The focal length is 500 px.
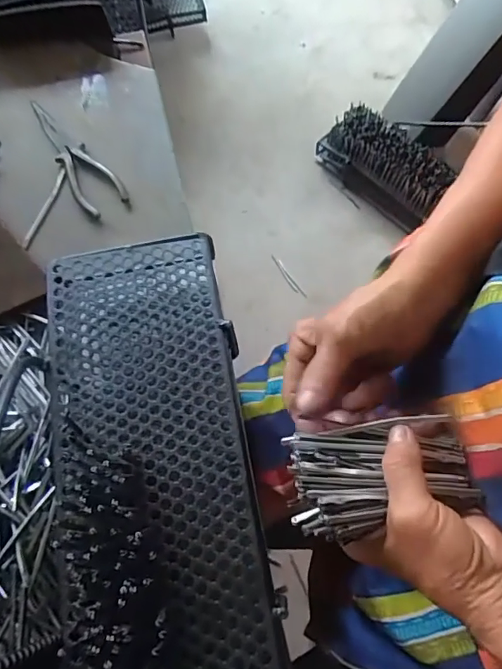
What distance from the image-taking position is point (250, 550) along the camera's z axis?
0.35 metres

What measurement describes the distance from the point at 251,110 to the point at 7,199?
0.85 metres

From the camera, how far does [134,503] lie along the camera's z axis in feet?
1.20

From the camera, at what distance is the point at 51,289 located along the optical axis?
43.4 centimetres

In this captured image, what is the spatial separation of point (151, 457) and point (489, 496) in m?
0.23

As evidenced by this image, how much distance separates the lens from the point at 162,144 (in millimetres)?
581

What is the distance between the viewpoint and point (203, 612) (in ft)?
1.11

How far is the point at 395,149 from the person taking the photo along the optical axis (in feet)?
3.48

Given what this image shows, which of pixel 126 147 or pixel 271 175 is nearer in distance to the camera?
pixel 126 147

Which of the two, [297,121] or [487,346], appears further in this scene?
[297,121]

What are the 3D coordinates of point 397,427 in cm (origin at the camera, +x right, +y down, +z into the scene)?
(9.1, 5.8, 31.1)

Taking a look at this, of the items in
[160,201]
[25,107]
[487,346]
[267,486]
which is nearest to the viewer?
[487,346]

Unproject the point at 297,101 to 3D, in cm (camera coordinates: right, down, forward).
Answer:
(12.0, -60.2, 128.4)

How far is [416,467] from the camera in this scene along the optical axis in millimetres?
289

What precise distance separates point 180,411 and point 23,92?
480mm

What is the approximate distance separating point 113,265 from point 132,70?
317mm

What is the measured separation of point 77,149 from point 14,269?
0.16 metres

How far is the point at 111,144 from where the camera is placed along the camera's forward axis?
577 mm

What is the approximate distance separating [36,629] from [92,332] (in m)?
0.23

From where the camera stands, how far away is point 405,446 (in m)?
0.30

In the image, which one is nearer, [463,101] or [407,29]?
[463,101]

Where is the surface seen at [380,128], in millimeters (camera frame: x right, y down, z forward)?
(282, -448, 1083)

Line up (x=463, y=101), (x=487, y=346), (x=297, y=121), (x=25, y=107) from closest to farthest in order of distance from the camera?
(x=487, y=346), (x=25, y=107), (x=463, y=101), (x=297, y=121)
